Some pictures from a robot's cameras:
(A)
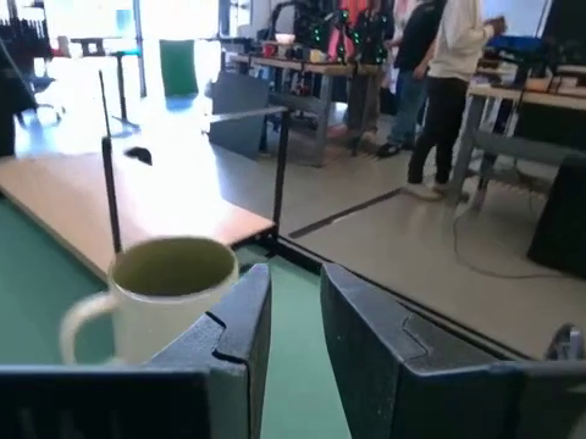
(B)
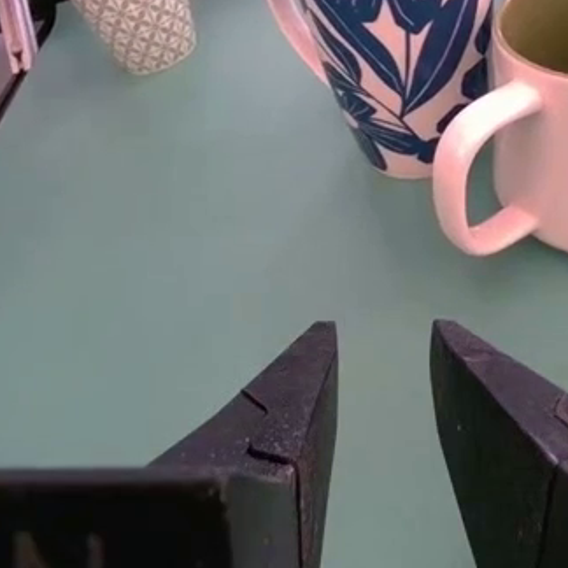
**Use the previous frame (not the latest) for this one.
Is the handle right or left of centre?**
left

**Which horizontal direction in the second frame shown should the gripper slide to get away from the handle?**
left

